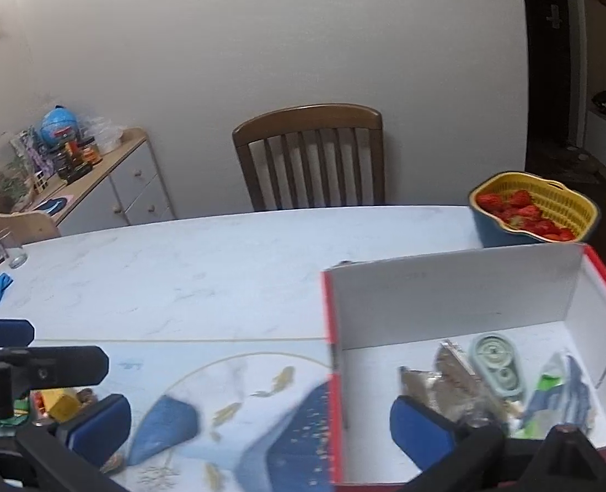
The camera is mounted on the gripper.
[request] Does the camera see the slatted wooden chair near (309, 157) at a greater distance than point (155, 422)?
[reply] Yes.
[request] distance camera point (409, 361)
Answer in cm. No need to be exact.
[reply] About 41 cm.
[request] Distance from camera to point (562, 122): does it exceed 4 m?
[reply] No.
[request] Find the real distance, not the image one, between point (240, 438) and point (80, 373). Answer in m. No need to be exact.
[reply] About 0.24 m.
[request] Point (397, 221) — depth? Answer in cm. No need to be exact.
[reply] About 64 cm.
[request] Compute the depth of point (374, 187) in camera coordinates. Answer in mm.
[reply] About 1292 mm.
